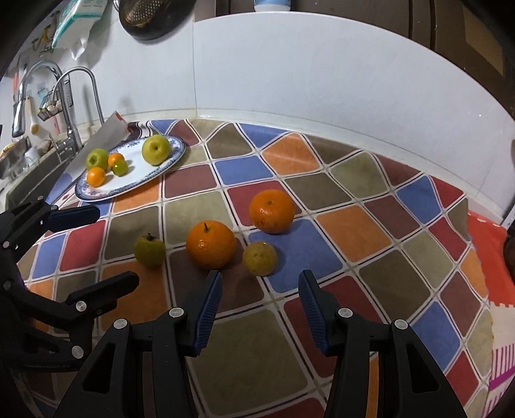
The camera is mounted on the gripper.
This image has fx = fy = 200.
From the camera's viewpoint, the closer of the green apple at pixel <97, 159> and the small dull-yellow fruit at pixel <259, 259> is the small dull-yellow fruit.
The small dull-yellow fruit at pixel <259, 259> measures 2.8 centimeters across.
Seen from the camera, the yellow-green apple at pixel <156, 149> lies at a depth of 25.9 centimeters.
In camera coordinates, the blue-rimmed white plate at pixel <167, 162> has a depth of 27.0 centimeters.
